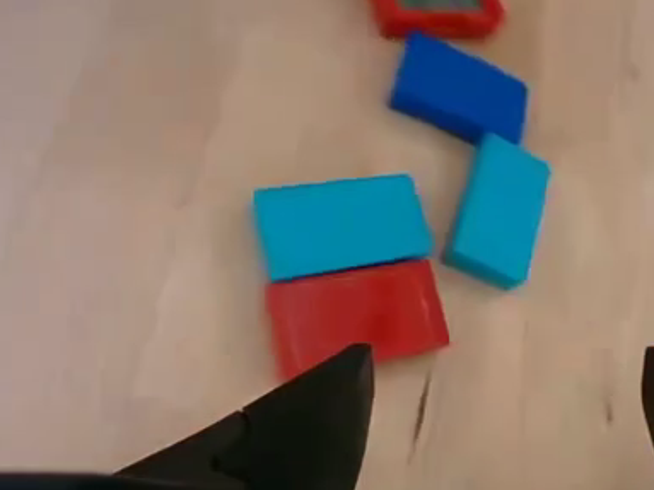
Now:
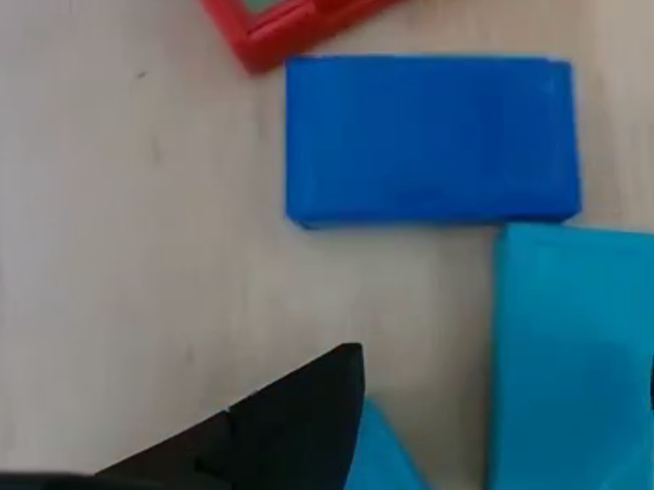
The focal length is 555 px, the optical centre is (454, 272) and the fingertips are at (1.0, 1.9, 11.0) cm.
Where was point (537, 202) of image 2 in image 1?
[502, 130]
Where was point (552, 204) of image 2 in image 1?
[508, 133]
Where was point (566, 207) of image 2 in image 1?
[514, 136]
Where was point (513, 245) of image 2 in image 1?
[487, 142]
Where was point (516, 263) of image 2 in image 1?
[487, 151]
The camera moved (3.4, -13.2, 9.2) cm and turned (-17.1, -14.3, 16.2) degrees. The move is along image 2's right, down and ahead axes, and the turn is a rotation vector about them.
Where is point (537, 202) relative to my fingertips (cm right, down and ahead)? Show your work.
Match in image 1: (502, 130)
Lens distortion: small
Without the rotation = (502, 130) rotated by (17.1, 14.3, -16.2) degrees = (587, -110)
Shift in y = -110 - 202 = -312 px
Pixels from centre = -110 - 272 = -382 px
Depth = (focal length * move down - pixels from centre * move ahead) / shift = (555 * (-13.2) - (-382) * 9.2) / (-312) = (-7326 - (-3514.4)) / (-312) = -3811.6 / (-312) = 12.2 cm
Right of the camera = (x - centre x) * depth / focal length = (537 - 454) * 12.2 / 555 = 1.8 cm
Down from the camera = (y - centre y) * depth / focal length = (202 - 272) * 12.2 / 555 = -1.5 cm
Offset = (right, down, depth) - fingertips = (1.8, -1.5, 12.2) - (1.0, 1.9, 11.0) = (0.8, -3.4, 1.2) cm
Between the fingers? no
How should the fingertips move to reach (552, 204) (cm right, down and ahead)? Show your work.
Match in image 1: (508, 133)
Lens distortion: small
Without the rotation = (508, 133) rotated by (17.1, 14.3, -16.2) degrees = (595, -110)
Shift in y = -110 - 204 = -314 px
Pixels from centre = -110 - 272 = -382 px
Depth = (focal length * move down - pixels from centre * move ahead) / shift = (555 * (-13.2) - (-382) * 9.2) / (-314) = (-7326 - (-3514.4)) / (-314) = -3811.6 / (-314) = 12.1 cm
Right of the camera = (x - centre x) * depth / focal length = (552 - 454) * 12.1 / 555 = 2.1 cm
Down from the camera = (y - centre y) * depth / focal length = (204 - 272) * 12.1 / 555 = -1.5 cm
Offset = (right, down, depth) - fingertips = (2.1, -1.5, 12.1) - (1.0, 1.9, 11.0) = (1.1, -3.4, 1.1) cm
Between the fingers? no
